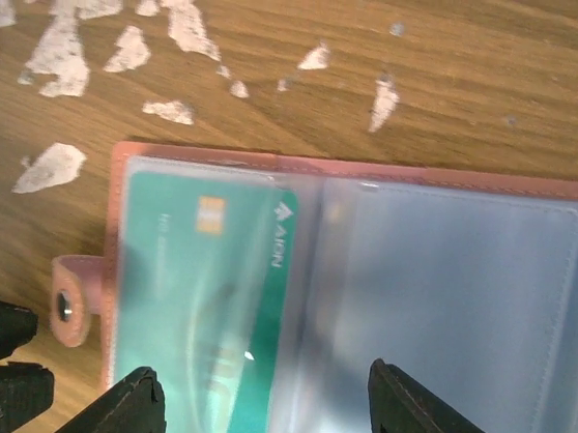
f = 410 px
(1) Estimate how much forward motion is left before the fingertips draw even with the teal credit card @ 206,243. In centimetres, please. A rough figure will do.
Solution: ~4 centimetres
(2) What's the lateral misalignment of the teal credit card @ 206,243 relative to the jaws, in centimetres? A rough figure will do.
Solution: 2 centimetres to the left
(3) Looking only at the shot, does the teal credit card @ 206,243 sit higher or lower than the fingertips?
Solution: higher
